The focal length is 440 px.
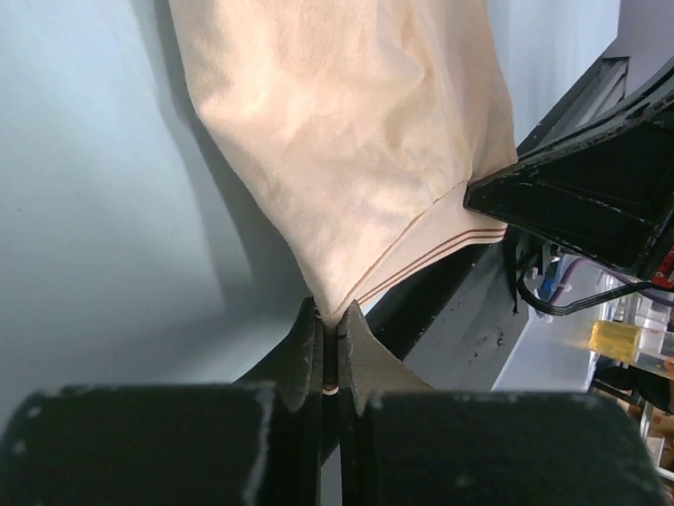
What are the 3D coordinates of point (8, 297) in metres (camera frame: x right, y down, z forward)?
(-0.068, 0.009, 0.089)

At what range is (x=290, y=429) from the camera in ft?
0.144

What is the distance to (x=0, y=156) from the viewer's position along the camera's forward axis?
0.275 ft

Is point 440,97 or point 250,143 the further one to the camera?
point 440,97

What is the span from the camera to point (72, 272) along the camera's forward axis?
0.097 metres

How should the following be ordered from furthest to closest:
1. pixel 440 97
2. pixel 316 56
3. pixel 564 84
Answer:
pixel 564 84 → pixel 440 97 → pixel 316 56

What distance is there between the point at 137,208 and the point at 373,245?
0.080 meters

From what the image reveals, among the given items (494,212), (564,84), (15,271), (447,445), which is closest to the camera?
(447,445)

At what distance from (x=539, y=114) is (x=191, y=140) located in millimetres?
295

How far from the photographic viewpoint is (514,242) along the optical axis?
12.17 inches

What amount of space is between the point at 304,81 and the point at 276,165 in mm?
29

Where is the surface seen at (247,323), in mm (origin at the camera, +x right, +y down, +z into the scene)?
(-29, 23, 140)

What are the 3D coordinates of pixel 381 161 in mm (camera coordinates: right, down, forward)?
(17, -35, 165)

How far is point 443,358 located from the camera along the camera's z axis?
0.848ft

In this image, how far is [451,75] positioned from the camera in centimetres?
19.7

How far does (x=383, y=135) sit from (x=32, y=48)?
112 millimetres

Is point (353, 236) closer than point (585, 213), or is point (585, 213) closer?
point (353, 236)

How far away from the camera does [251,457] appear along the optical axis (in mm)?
32

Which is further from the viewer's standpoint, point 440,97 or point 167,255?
point 440,97

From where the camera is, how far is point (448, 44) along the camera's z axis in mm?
194

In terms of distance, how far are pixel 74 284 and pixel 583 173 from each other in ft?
0.636

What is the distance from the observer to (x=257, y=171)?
0.124 metres

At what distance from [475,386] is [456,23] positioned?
228 mm
